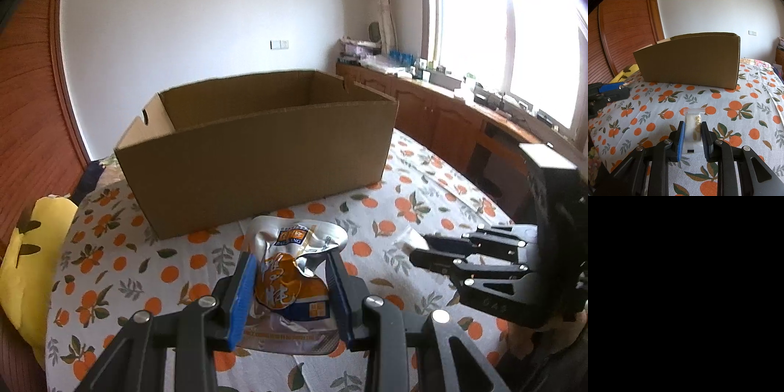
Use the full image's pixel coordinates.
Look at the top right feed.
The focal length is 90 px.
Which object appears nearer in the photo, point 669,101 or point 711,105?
point 711,105

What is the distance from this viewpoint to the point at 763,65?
78.8cm

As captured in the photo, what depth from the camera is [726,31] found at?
53.03 inches

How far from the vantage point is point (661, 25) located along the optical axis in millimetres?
1620

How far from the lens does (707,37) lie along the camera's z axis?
0.141 meters

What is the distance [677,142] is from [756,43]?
2.119 meters

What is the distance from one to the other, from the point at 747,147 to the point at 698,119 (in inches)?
2.82

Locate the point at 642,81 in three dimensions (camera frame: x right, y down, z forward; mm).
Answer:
(-171, -64, 331)

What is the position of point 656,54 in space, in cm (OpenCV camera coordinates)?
(-7.7, -11.2, 21.3)

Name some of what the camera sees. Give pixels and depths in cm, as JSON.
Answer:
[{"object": "small white packet", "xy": [693, 132], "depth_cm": 10.7}]

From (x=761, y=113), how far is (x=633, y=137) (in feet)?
0.825

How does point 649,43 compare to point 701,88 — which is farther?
point 649,43

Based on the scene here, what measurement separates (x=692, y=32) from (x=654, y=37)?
41.55 inches

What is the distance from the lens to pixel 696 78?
22.1 cm

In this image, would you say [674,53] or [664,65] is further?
[664,65]

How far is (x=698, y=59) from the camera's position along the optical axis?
183 millimetres

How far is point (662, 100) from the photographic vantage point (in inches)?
8.50

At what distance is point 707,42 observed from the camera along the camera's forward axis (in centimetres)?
14.9
